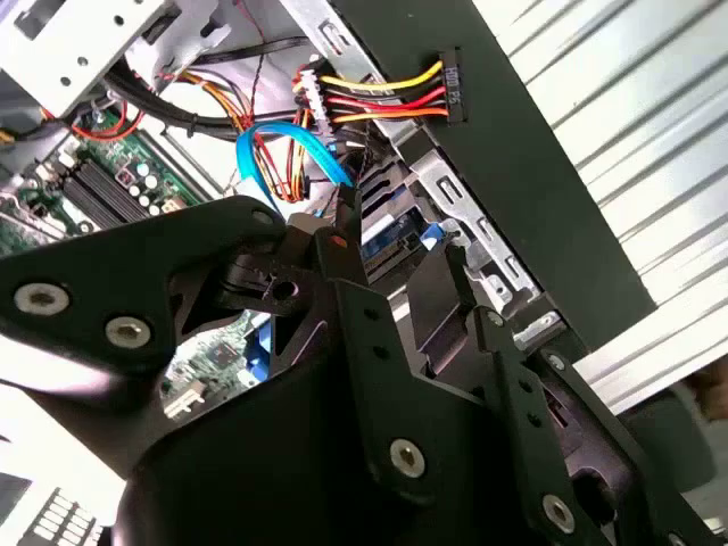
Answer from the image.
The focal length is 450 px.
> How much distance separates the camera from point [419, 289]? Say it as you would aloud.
One hundred fifty millimetres
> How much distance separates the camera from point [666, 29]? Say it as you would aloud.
Two hundred ninety-eight millimetres
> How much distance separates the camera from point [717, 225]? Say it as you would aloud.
Three hundred sixty-seven millimetres
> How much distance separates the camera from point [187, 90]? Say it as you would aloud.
Three hundred ten millimetres
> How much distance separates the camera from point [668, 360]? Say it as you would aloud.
Four hundred twenty-nine millimetres
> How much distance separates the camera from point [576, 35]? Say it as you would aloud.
Three hundred one millimetres
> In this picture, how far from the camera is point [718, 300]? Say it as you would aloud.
Four hundred millimetres
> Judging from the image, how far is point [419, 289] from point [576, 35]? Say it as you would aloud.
Two hundred fifty-seven millimetres
